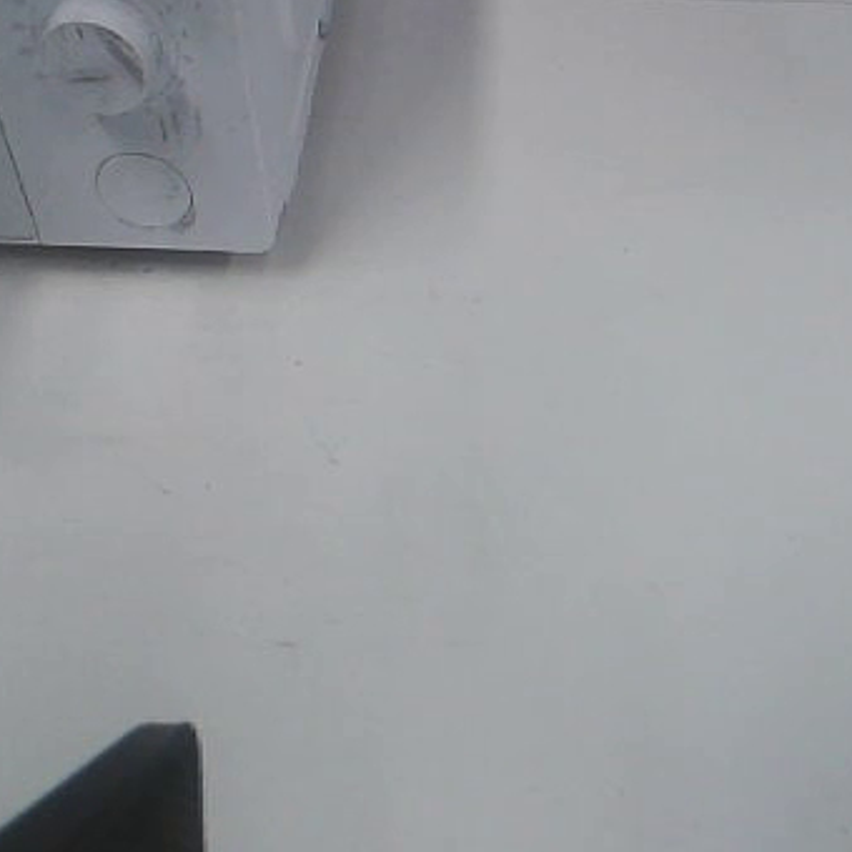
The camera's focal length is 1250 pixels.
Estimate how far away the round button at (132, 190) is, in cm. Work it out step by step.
Real size ≈ 3.4 cm
Edges: (98, 190), (189, 190)
Size in the image = 189 - 98 = 91 px
Depth = focal length * real size / size in the image = 1250 * 3.4 / 91 = 46.7 cm
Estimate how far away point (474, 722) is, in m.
0.398
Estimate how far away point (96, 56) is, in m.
0.425
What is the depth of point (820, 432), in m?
0.488
